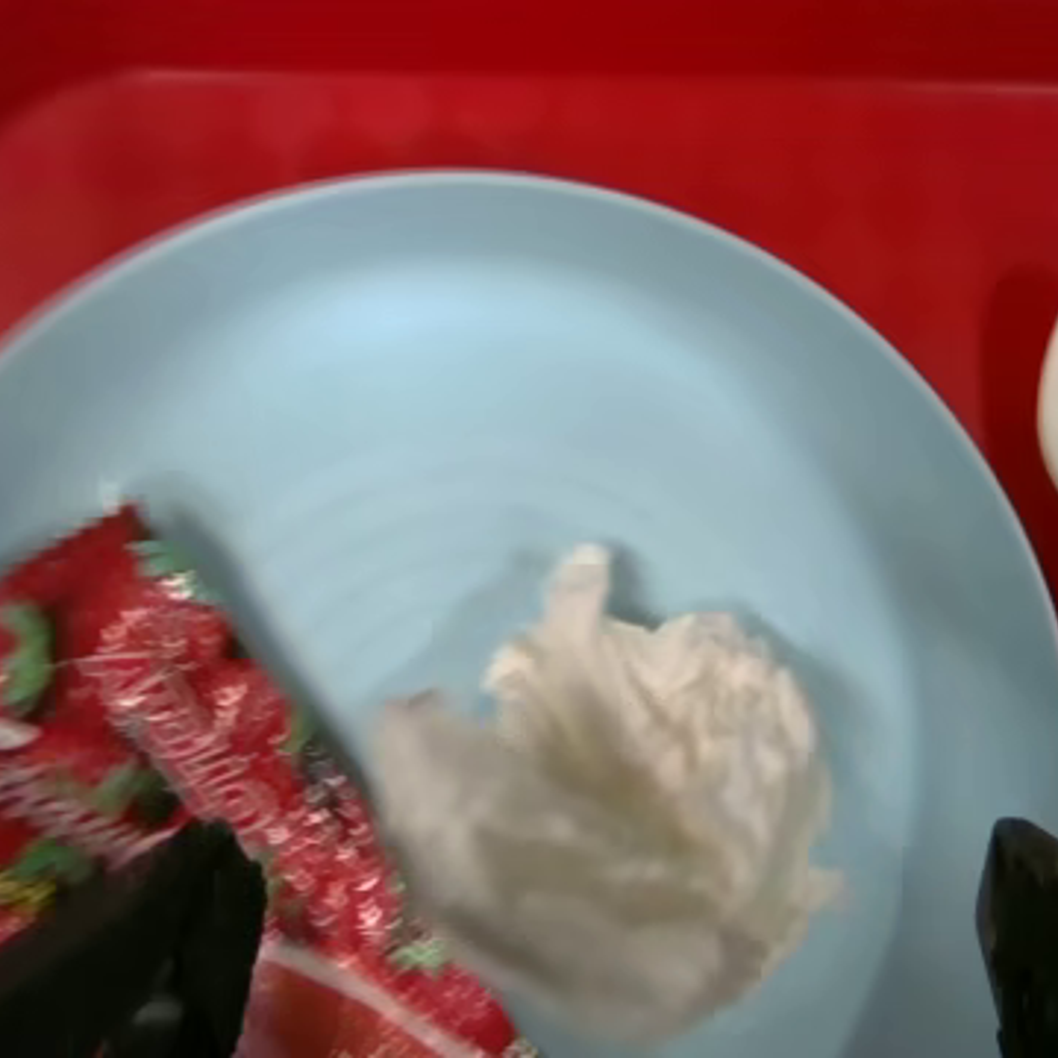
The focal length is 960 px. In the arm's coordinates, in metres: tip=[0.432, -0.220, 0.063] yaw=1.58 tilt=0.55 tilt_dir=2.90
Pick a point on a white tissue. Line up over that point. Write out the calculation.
White tissue: pixel (603, 824)
Spot straight below the gripper: (561, 770)
Gap right in the picture ≈ 0.007 m
Gap up in the picture ≈ -0.009 m
Picture right, in the arm's axes = (cos(yaw), sin(yaw)) = (cos(1.58), sin(1.58)) = (-0.009, 1.000)
Picture up, in the arm's axes = (-sin(yaw), cos(yaw)) = (-1.000, -0.009)
Move = gap right · picture right + gap up · picture up = 0.007 · (-0.009, 1.000) + (-0.009) · (-1.000, -0.009) = (0.009, 0.007) m
Goal = tip + move = (0.432, -0.220) + (0.009, 0.007) = (0.441, -0.213) m
Length of the move = √(0.009² + 0.007²) = 0.011 m
Already lined up (within 0.02 m)? 0.011 < 0.02, so yes
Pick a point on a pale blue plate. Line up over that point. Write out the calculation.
Pale blue plate: pixel (421, 377)
Spot straight below the gripper: (561, 770)
Gap right in the picture ≈ -0.023 m
Gap up in the picture ≈ 0.062 m
Picture right, in the arm's axes = (cos(yaw), sin(yaw)) = (cos(1.58), sin(1.58)) = (-0.009, 1.000)
Picture up, in the arm's axes = (-sin(yaw), cos(yaw)) = (-1.000, -0.009)
Move = gap right · picture right + gap up · picture up = -0.023 · (-0.009, 1.000) + 0.062 · (-1.000, -0.009) = (-0.062, -0.024) m
Goal = tip + move = (0.432, -0.220) + (-0.062, -0.024) = (0.370, -0.244) m
Length of the move = √((-0.062)² + (-0.024)²) = 0.066 m
Already lined up (within 0.02 m)? 0.066 ≥ 0.02, so no
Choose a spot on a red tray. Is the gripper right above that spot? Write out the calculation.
Red tray: pixel (930, 142)
Spot straight below the gripper: (561, 770)
Gap right in the picture ≈ 0.067 m
Gap up in the picture ≈ 0.111 m
Picture right, in the arm's axes = (cos(yaw), sin(yaw)) = (cos(1.58), sin(1.58)) = (-0.009, 1.000)
Picture up, in the arm's axes = (-sin(yaw), cos(yaw)) = (-1.000, -0.009)
Move = gap right · picture right + gap up · picture up = 0.067 · (-0.009, 1.000) + 0.111 · (-1.000, -0.009) = (-0.112, 0.066) m
Goal = tip + move = (0.432, -0.220) + (-0.112, 0.066) = (0.320, -0.154) m
Length of the move = √((-0.112)² + 0.066²) = 0.130 m
Lined up (within 0.02 m)? 0.130 ≥ 0.02, so no
